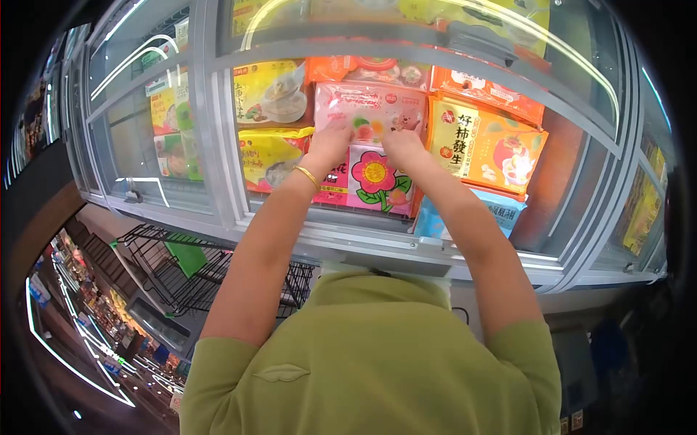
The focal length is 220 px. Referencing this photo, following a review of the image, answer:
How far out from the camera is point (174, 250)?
2.752 ft

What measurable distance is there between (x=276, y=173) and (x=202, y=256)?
77.7 centimetres

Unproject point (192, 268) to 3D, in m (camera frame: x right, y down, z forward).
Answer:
(-0.802, 0.245, 0.947)

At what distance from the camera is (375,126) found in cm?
46.6

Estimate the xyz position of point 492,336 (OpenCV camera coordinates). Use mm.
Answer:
(160, 125, 178)

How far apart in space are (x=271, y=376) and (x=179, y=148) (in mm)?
877

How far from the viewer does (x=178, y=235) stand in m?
0.601

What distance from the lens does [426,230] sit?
48.1cm

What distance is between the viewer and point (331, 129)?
428mm

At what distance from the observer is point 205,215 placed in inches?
14.59

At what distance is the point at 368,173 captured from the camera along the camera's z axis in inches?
20.57

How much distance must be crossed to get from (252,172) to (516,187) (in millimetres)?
667

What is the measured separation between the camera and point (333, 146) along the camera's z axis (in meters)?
0.388

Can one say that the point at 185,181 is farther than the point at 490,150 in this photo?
Yes

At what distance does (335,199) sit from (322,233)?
0.227 meters

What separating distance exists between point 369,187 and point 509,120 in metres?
0.366

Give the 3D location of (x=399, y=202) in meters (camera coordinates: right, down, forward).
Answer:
(0.133, -0.049, 0.540)

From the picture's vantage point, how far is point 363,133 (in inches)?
18.96

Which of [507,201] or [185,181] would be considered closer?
[507,201]

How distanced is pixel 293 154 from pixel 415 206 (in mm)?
322
